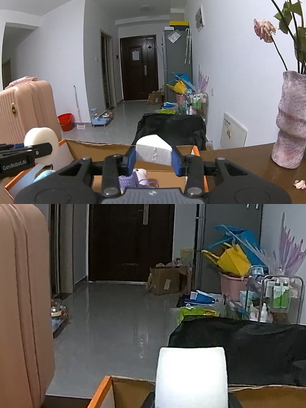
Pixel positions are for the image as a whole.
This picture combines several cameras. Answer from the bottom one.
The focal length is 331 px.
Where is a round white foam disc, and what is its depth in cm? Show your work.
Position in the image: (190, 403)
Edges: (154, 405), (228, 405)
Apparent span = 228 - 154 = 74 px
Physical span ≈ 2.9 cm
Depth = focal length * physical span / apparent span = 331 * 2.9 / 74 = 13.0 cm
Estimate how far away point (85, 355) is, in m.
2.251
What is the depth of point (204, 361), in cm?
13.8
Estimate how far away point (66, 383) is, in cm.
186.3
